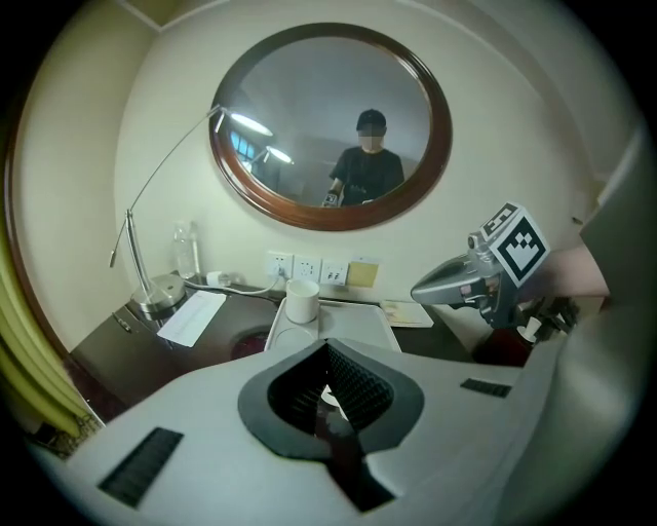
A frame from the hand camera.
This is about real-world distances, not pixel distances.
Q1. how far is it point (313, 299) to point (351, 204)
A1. 0.294 m

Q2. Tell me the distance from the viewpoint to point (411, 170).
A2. 0.411 m

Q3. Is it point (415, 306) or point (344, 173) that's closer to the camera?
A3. point (344, 173)

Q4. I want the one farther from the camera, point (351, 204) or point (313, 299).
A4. point (351, 204)

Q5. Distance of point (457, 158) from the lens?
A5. 0.394 m

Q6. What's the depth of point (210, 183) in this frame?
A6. 0.428 m

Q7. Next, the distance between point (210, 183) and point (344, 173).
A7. 0.450 m

